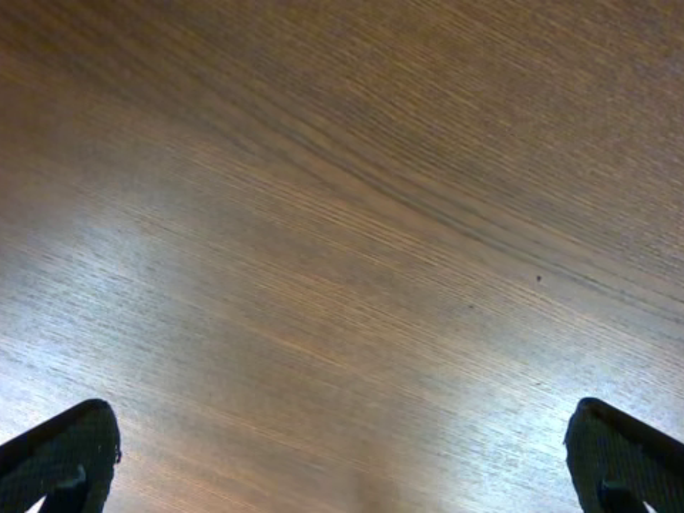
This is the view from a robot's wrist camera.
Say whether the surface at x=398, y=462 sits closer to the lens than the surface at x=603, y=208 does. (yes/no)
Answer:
no
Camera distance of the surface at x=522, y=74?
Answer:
approximately 210 mm
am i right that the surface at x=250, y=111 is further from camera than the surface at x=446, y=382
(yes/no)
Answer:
no
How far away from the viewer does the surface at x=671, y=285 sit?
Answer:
approximately 240 mm
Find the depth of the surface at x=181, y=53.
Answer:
approximately 223 mm
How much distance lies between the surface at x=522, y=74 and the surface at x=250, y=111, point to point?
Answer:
approximately 130 mm
